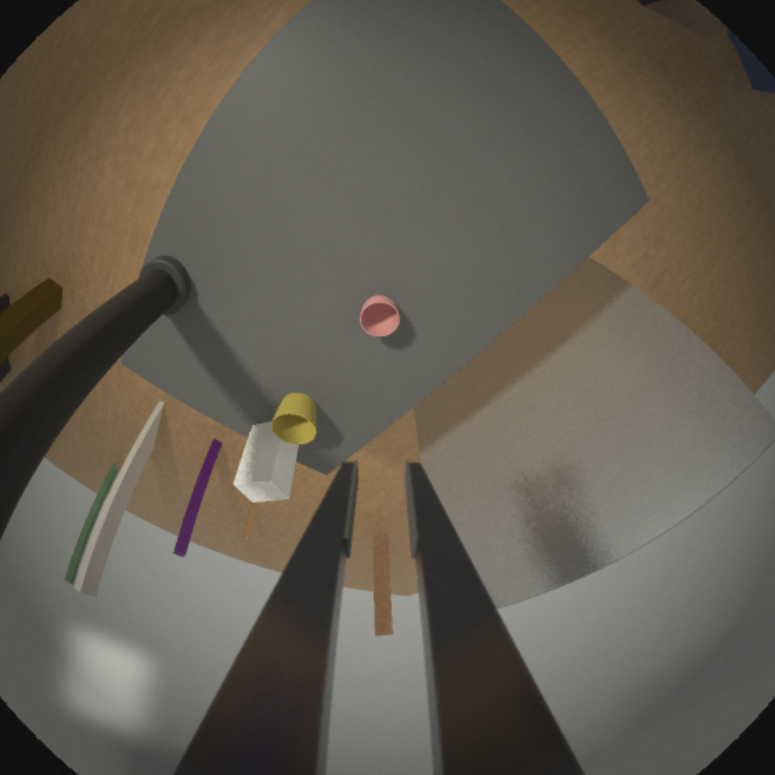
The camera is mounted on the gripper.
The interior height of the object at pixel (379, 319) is 3.3 centimeters.
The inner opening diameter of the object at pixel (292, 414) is 7.2 centimeters.
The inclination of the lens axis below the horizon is 50°.
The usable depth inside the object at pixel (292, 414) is 5.2 centimeters.
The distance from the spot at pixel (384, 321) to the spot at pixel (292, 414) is 24.2 centimeters.
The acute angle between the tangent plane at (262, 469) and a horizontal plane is 90°.
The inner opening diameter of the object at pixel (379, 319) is 4.8 centimeters.
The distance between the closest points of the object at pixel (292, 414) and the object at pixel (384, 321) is 16.9 centimeters.
